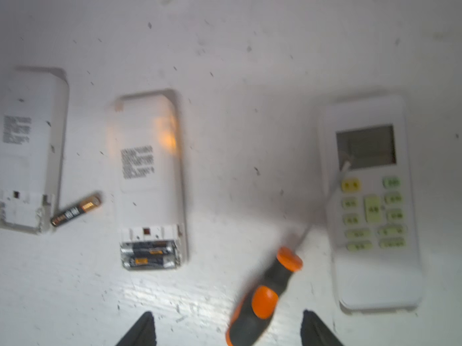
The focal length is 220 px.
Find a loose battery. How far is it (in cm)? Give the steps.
Position in the image: (76, 209)
Opposite edges: (50, 222), (100, 198)
Apparent size = √((100 − 50)² + (222 − 198)²) = 55 px
Actual size ≈ 4.6 cm
Depth = focal length × actual size / apparent size = 220 × 4.6 / 55 = 18.4 cm
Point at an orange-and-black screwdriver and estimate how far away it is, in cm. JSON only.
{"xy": [260, 302], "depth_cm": 15.4}
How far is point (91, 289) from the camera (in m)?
0.195
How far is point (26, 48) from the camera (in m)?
0.196
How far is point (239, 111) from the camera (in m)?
0.173
